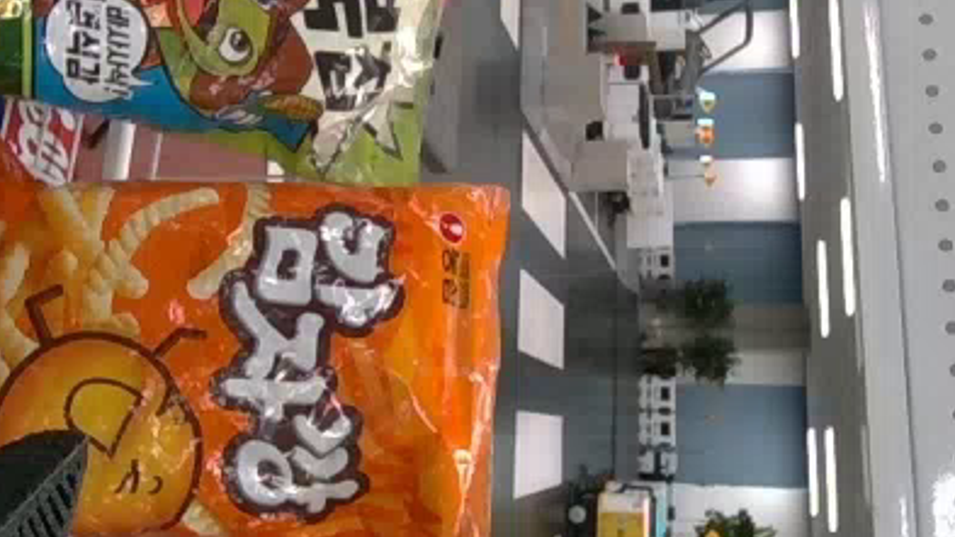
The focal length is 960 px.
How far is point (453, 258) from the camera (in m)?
0.399
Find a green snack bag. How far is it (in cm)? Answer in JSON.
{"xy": [249, 6], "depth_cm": 38.7}
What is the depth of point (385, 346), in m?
0.372
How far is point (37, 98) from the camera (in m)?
0.364
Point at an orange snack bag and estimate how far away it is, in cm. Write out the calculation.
Position in the image: (270, 358)
Opposite edges: (183, 536), (228, 184)
Span in pixels = √((228 - 183)² + (536 - 184)²) = 355 px
Physical span ≈ 13.4 cm
Depth = focal length · physical span / span in pixels = 960 · 13.4 / 355 = 36.2 cm
